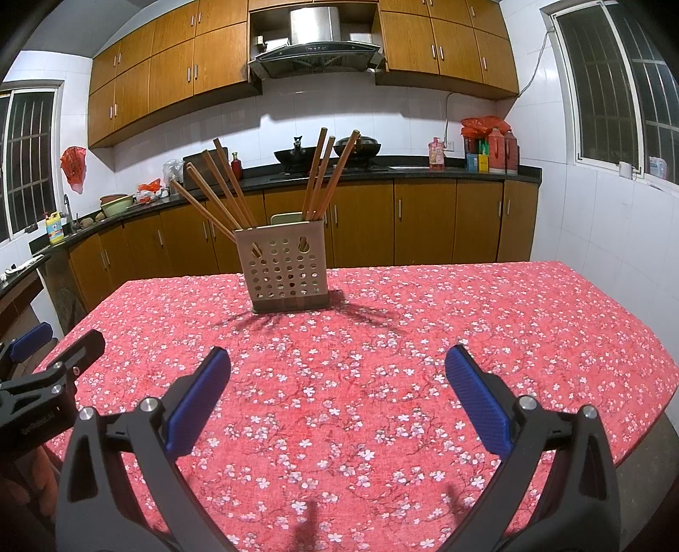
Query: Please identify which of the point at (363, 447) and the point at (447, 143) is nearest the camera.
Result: The point at (363, 447).
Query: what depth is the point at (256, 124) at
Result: 1.70 m.
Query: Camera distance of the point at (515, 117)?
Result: 1.46 m.
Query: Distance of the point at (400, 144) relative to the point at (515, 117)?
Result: 1.06 m.
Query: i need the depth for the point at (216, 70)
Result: 1.19 m.
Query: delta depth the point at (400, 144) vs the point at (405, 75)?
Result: 0.44 m.
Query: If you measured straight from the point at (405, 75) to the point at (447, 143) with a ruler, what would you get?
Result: 0.68 m.
